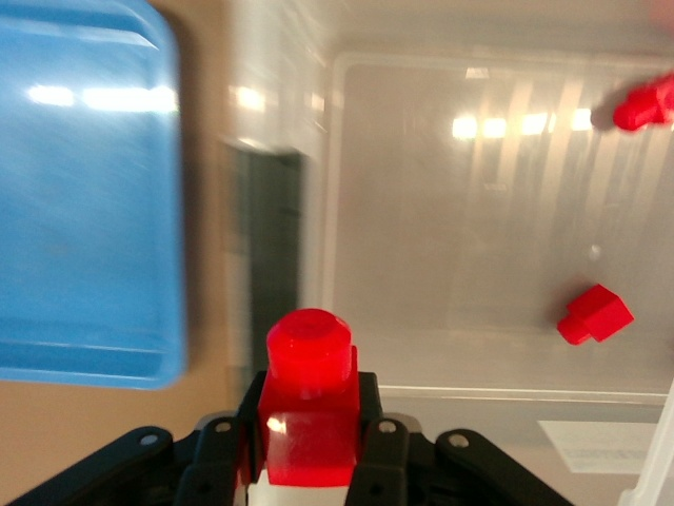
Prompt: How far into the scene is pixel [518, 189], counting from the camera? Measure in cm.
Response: Around 36.1 cm.

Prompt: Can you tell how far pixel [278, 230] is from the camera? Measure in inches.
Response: About 7.7 in from the camera.

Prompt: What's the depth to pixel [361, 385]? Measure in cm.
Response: 14.5 cm.

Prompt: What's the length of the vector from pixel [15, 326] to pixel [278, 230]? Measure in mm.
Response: About 360 mm.

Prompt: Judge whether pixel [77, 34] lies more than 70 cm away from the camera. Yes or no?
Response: No.

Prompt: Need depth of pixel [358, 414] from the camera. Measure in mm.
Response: I'd estimate 122 mm.

